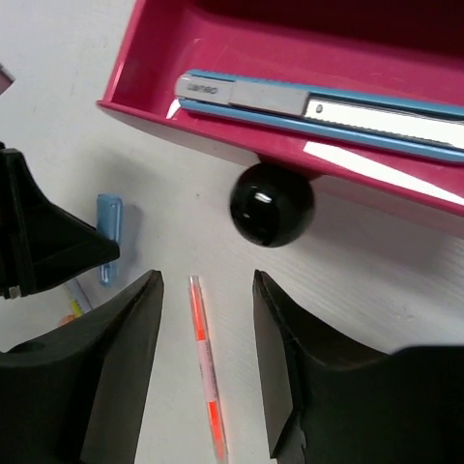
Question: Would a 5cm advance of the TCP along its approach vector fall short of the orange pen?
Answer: No

